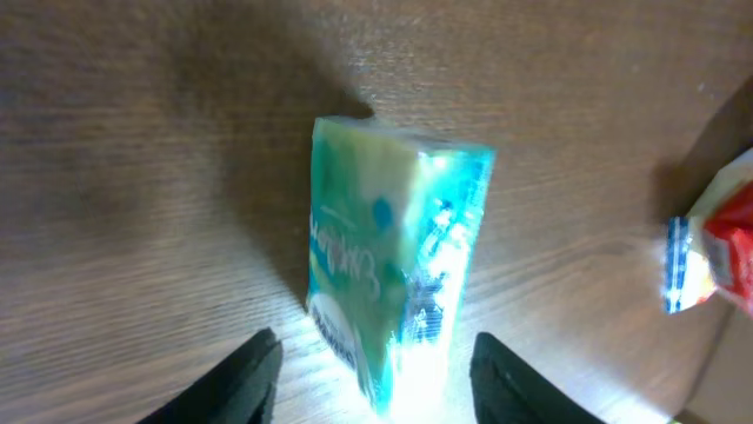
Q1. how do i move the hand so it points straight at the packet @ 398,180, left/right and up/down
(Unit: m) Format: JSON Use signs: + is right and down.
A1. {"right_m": 0.006, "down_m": -0.043}

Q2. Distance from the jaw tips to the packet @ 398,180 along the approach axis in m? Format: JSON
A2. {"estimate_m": 0.006}

